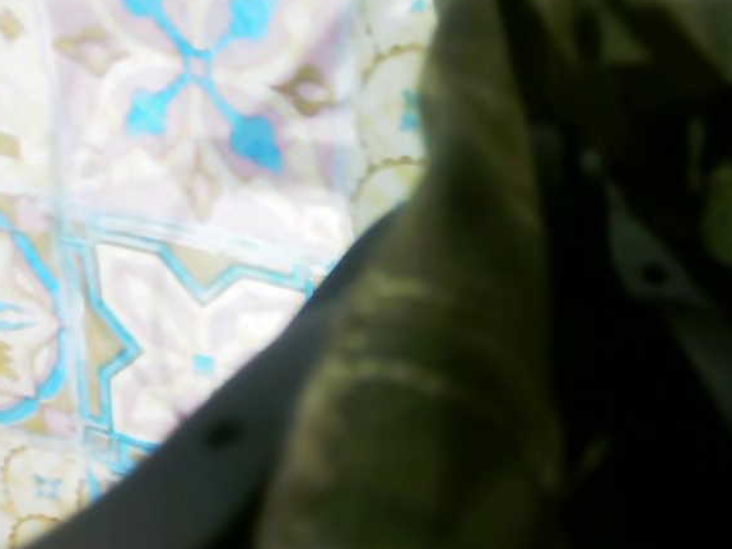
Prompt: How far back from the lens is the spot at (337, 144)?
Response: About 17.7 cm.

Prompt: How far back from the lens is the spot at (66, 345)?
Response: About 23.2 cm.

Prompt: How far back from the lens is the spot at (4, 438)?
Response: About 25.7 cm.

